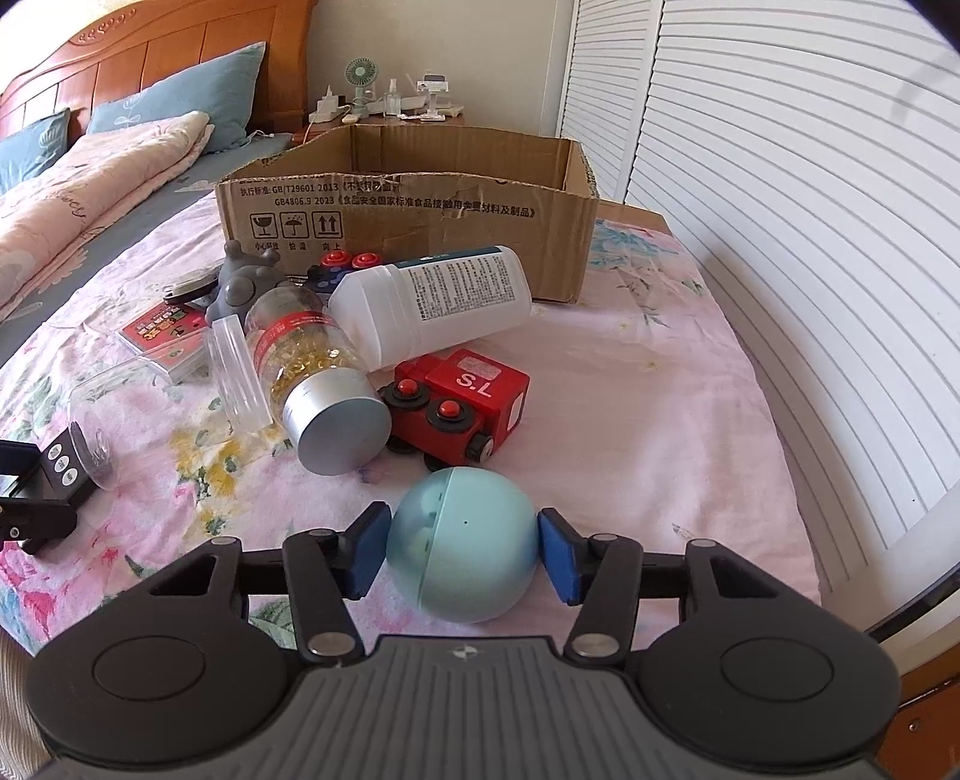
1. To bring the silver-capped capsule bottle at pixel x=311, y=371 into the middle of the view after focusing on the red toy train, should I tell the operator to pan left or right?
left
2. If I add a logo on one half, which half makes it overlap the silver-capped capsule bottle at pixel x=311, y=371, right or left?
left
